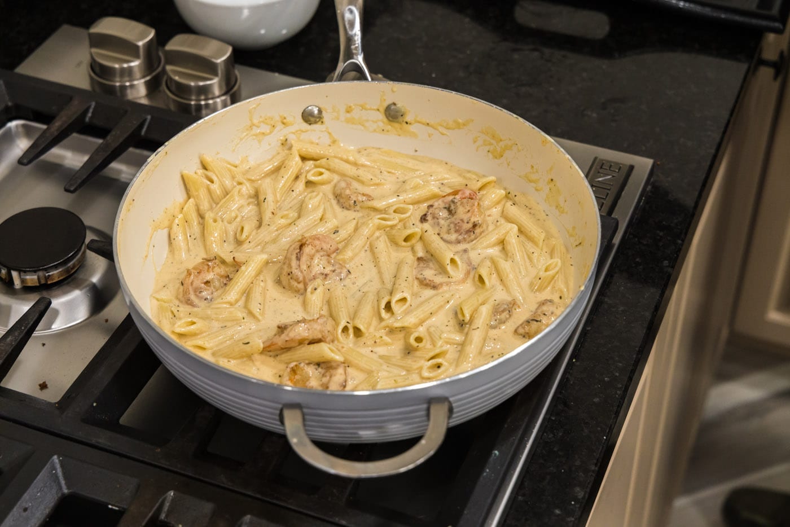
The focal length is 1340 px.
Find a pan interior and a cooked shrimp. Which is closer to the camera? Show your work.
Pan interior: pixel (359, 126), depth ~ 90.1 cm
Cooked shrimp: pixel (301, 333), depth ~ 74.5 cm
Comparison: 74.5 < 90.1
Closer: cooked shrimp
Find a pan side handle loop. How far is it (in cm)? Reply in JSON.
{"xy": [367, 466], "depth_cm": 64.8}
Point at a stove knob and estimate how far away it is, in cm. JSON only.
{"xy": [124, 57], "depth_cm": 96.1}
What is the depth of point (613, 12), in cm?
107.0
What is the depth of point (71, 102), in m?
0.91
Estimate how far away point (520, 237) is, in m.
0.84
